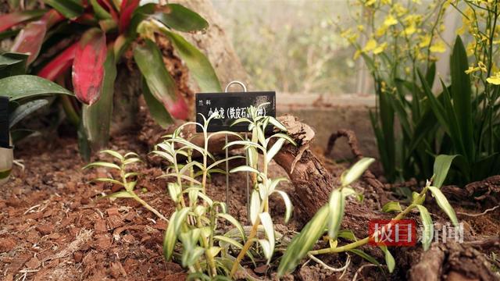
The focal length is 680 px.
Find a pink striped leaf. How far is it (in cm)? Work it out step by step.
Position in the image: (160, 80)
Endpoints: (141, 46), (182, 119)
Span in the image = √((182 − 141)² + (119 − 46)²) = 84 px
Real span ≈ 16.4 cm
Depth = focal length × real span / span in the image = 680 × 16.4 / 84 = 132.8 cm
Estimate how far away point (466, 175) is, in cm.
126.9
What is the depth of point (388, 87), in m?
1.433
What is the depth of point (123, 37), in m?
1.377
